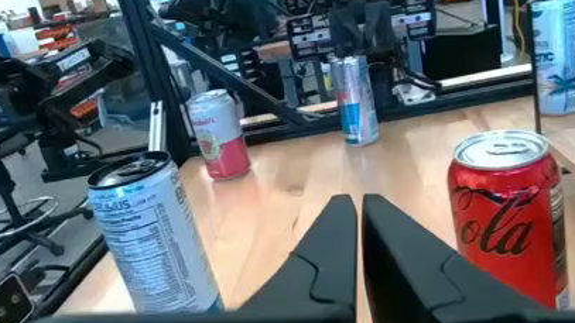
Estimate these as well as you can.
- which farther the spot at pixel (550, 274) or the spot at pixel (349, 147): spot at pixel (349, 147)
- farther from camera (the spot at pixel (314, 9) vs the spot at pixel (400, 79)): spot at pixel (400, 79)
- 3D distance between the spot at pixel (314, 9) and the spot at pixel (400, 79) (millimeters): 220
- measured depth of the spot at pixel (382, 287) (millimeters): 84
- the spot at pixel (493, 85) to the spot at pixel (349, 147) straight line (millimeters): 293
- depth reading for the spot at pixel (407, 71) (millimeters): 728
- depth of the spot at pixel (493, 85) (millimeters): 758
